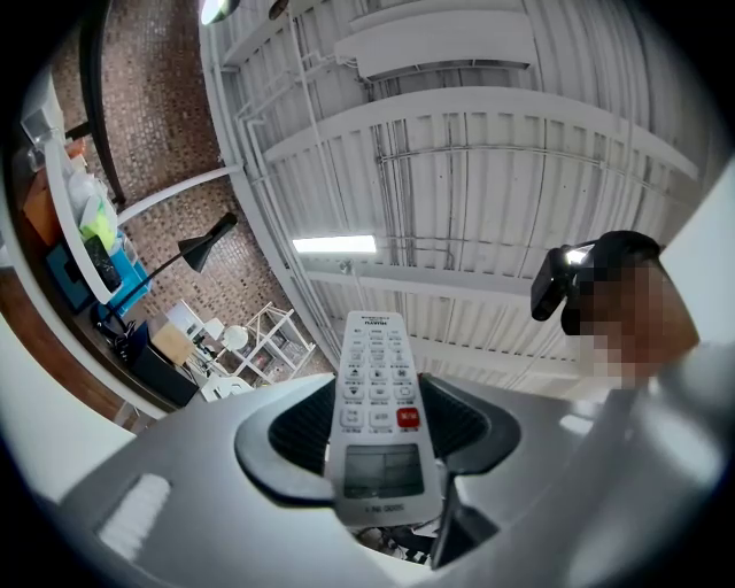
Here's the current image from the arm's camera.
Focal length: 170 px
sensor-to-spot at pixel <268, 191> distance: 2.0 m.
distance from camera to the spot at pixel <247, 177>: 2.0 m.
the spot at pixel <247, 316> camera range: 2.4 m.
estimated depth of the spot at pixel <422, 343>: 3.2 m.
foreground pick, the spot at pixel <442, 270> vs the spot at pixel <432, 324>: The spot at pixel <442, 270>.
point-to-point distance the spot at pixel <268, 191>–the spot at pixel <315, 257>: 1.3 m.
the spot at pixel <315, 257> camera distance: 3.0 m.
